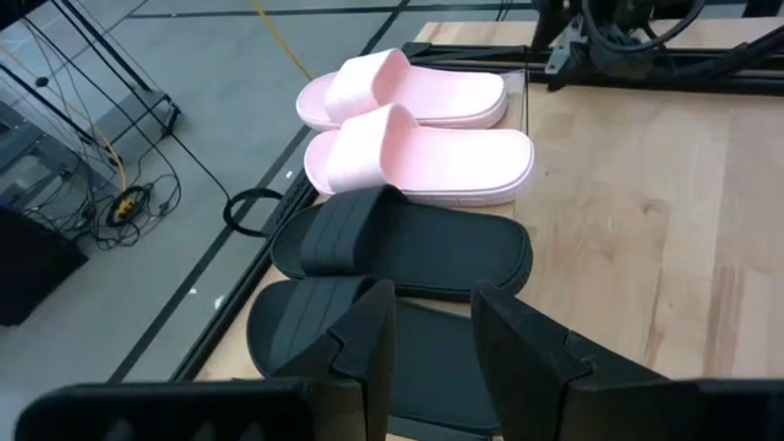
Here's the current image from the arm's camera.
the pink slide located at (453, 167) lateral offset - right: 0.045 m
the strap located at (338, 233) left or right of hand - left
end effector to the pink slide located at (453, 167) axial - 0.282 m
the strap located at (338, 233) distance along gripper axis - 0.211 m
